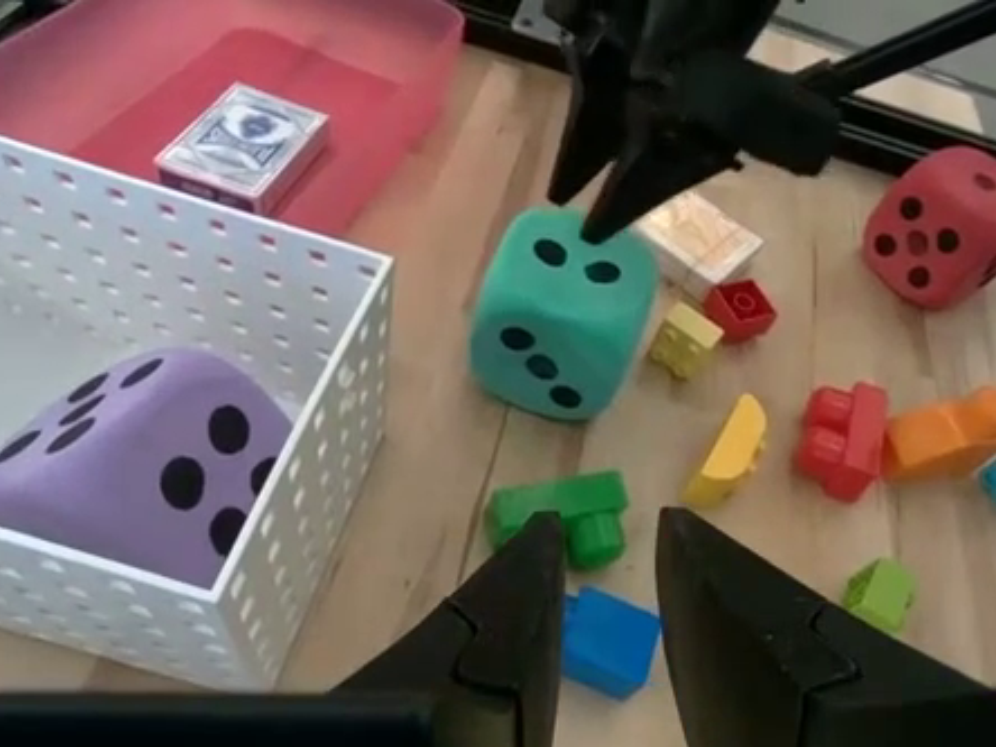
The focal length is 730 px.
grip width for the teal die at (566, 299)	8 centimeters
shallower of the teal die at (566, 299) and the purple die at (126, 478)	the purple die
